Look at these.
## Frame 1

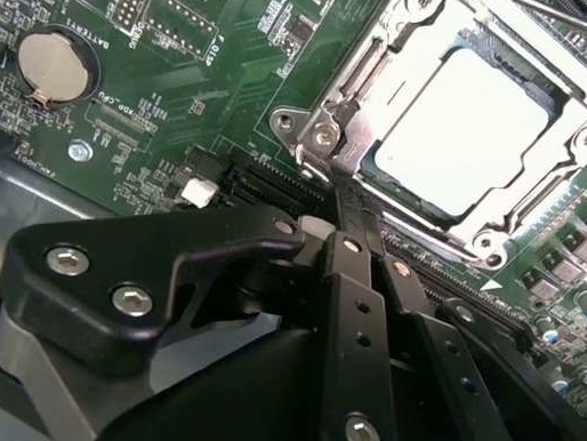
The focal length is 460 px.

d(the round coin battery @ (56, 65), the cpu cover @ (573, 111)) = 15 centimetres
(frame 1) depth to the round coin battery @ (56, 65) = 14 centimetres
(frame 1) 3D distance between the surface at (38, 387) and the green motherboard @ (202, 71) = 10 centimetres
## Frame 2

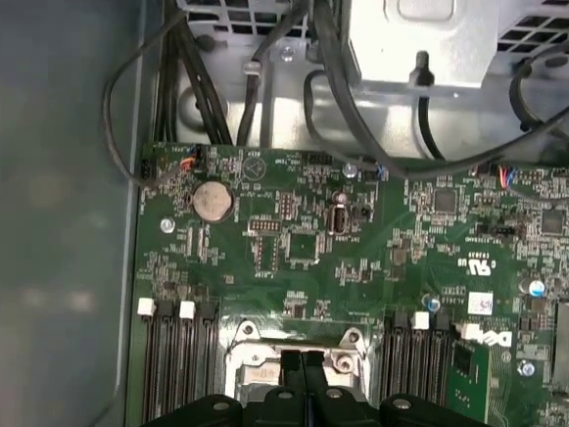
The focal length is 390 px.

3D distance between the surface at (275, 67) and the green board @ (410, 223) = 11 centimetres
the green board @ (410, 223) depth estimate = 21 centimetres
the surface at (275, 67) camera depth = 22 centimetres
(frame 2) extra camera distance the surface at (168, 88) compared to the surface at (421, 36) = 10 centimetres
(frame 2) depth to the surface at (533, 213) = 21 centimetres
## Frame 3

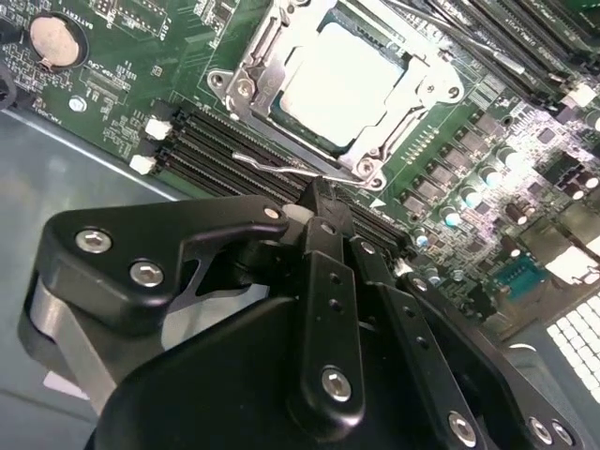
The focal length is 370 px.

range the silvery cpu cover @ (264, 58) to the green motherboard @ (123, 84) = 7 centimetres
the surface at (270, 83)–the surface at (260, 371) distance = 13 centimetres
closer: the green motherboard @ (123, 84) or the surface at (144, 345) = the surface at (144, 345)
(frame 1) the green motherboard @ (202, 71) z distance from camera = 14 centimetres
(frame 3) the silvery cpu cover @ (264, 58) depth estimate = 16 centimetres
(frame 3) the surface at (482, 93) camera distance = 17 centimetres
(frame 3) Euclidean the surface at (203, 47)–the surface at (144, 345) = 14 centimetres
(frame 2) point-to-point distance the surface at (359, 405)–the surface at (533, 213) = 16 centimetres
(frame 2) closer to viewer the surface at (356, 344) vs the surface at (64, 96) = the surface at (64, 96)
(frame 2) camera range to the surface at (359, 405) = 10 centimetres
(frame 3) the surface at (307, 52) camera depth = 16 centimetres
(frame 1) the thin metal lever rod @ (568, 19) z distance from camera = 13 centimetres
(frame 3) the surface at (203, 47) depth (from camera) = 16 centimetres
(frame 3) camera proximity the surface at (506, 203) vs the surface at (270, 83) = the surface at (270, 83)
